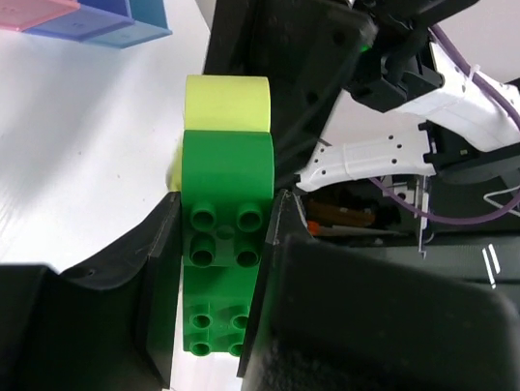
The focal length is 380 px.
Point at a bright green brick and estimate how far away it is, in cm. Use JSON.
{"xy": [228, 165], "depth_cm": 13.1}
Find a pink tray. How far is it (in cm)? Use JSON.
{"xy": [11, 6], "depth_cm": 28.1}
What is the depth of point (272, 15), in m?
0.210
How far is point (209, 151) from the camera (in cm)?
13.4
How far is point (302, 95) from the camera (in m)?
0.201
